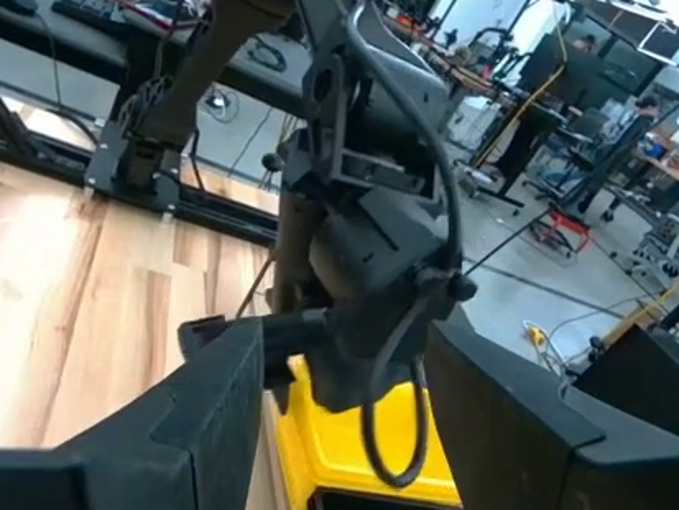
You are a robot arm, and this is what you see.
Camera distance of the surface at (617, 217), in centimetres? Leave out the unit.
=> 531.9
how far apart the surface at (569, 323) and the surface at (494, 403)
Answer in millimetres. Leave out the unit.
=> 3695
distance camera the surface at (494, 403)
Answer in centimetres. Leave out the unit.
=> 7.9
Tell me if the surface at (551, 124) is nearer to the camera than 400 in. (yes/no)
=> Yes.
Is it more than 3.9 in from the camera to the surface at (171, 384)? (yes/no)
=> No.
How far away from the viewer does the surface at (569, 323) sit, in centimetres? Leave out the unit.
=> 346.7
